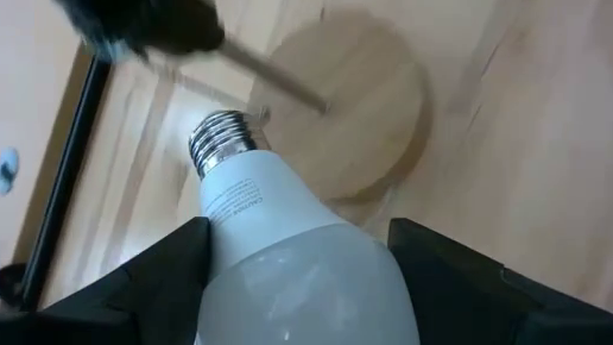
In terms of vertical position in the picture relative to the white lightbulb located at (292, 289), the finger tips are further up.
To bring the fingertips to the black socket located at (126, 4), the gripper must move 5.7 centimetres left, 6.3 centimetres up and 4.4 centimetres forward.
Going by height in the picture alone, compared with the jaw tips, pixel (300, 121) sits higher.
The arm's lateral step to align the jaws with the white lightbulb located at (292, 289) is 0.4 centimetres left.
